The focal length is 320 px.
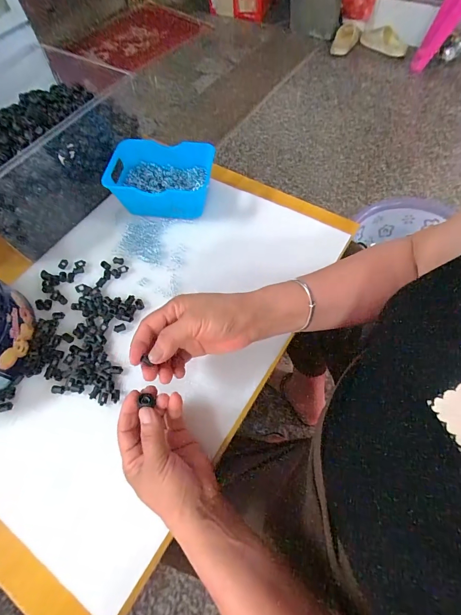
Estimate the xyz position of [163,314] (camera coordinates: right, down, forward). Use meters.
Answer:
(-0.068, 0.007, 0.323)

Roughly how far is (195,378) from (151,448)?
0.10 metres

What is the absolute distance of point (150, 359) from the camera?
30.7 cm

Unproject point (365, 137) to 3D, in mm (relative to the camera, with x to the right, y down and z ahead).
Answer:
(540, -677, 1263)

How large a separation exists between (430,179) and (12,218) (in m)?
1.32

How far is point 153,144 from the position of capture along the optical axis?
0.48 meters

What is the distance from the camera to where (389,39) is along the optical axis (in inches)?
53.93

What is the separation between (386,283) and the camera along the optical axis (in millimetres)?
342

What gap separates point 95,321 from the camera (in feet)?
1.36

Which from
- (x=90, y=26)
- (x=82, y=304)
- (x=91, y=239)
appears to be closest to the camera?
(x=82, y=304)

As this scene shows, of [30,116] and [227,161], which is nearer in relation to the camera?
[30,116]

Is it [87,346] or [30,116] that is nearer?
[87,346]

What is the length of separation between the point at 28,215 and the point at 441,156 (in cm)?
140.9

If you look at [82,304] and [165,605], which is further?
[165,605]

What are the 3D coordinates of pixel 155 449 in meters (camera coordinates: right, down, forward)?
(-0.069, 0.130, 0.290)

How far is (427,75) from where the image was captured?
137.6cm

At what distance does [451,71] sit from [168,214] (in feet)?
5.38

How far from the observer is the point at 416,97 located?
1.32m

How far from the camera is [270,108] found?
1.31 m

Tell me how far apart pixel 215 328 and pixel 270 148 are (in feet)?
3.85

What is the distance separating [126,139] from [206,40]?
121.8cm

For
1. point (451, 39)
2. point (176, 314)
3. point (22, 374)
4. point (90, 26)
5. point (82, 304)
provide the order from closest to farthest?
point (176, 314), point (22, 374), point (82, 304), point (90, 26), point (451, 39)

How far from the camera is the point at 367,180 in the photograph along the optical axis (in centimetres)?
119.3
